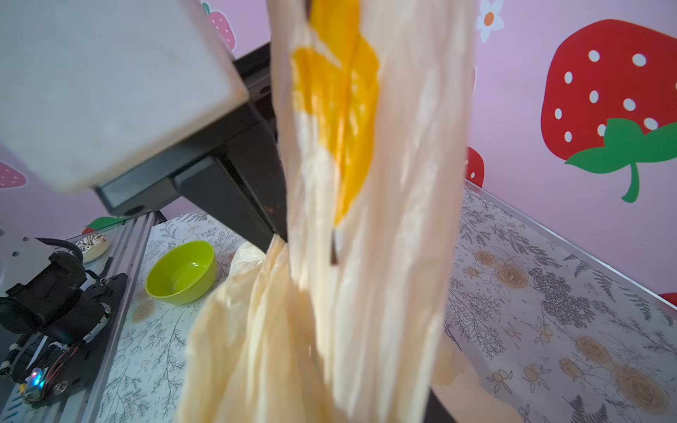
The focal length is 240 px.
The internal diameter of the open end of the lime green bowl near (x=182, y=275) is 4.2 in.
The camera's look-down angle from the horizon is 40 degrees.
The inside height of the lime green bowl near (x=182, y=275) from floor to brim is 1.6 in.
